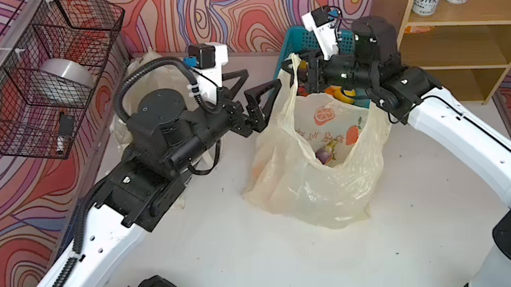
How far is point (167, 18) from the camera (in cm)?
117.1
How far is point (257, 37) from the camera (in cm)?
123.6
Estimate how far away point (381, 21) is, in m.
0.598
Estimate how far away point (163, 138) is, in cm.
45.7
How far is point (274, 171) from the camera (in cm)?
84.0
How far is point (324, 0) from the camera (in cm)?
115.2
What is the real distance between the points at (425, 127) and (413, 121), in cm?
2.0
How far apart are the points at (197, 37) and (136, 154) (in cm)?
77.7
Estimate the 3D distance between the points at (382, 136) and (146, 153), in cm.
50.0
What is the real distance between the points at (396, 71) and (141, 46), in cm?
92.8
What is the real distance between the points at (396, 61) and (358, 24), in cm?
8.7
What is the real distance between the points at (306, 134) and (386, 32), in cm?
40.0
